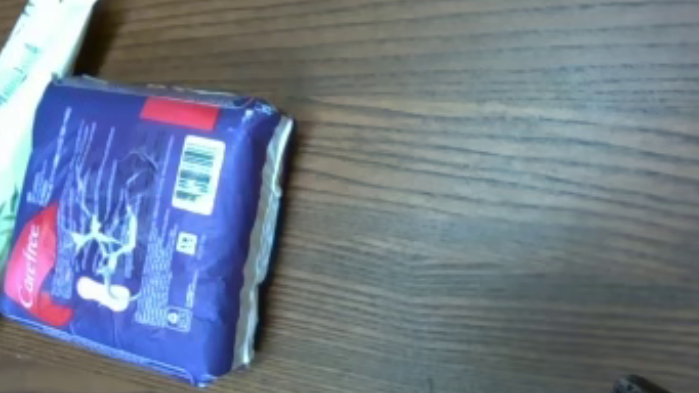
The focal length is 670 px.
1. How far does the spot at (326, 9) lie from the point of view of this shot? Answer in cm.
Around 33.3 cm.
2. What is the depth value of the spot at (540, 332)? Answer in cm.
Around 30.6 cm.
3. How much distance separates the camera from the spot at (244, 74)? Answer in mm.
Around 345 mm.
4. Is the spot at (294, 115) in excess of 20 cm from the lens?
Yep.
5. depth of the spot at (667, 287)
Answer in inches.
Around 11.5 in.
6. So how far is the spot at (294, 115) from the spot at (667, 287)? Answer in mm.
Around 183 mm.
